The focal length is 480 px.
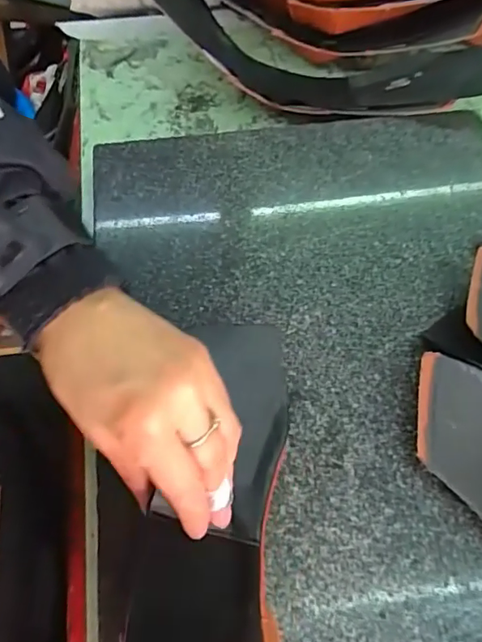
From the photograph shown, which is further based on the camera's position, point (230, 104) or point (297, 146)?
point (230, 104)

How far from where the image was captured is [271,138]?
405 mm

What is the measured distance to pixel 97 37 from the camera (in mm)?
507

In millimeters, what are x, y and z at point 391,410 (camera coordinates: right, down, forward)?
(91, 54, 304)

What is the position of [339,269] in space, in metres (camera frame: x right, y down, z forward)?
(0.068, -0.038, 0.347)

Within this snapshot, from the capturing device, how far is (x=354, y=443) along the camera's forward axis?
11.55 inches

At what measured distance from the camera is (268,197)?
37.8cm

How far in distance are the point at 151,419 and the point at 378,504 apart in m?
0.151

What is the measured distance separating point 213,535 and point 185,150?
0.291m

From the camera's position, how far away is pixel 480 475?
27.9 cm

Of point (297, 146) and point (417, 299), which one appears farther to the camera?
point (297, 146)

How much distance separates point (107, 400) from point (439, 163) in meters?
0.340

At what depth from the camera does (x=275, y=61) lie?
0.501 m

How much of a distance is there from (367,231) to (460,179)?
0.325 ft

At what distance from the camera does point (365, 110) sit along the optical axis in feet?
1.399

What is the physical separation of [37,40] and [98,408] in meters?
1.452

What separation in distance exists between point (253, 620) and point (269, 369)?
130 mm

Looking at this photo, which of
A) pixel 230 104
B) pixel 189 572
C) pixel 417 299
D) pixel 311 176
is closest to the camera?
pixel 189 572

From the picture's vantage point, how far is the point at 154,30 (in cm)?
51.1

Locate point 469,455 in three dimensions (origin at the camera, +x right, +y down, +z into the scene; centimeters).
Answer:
(12.8, 7.5, 28.3)

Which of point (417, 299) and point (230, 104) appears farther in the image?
point (230, 104)

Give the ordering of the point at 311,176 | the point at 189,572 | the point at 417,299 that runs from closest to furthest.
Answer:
the point at 189,572, the point at 417,299, the point at 311,176

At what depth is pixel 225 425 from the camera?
233mm
